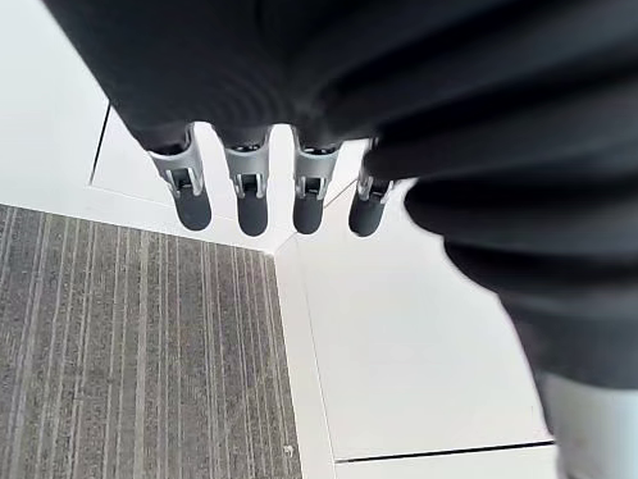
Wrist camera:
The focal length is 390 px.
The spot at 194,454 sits 22.1 in from the camera.
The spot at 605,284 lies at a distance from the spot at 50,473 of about 24.1 in.
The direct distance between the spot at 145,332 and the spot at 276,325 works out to 9.3 in.
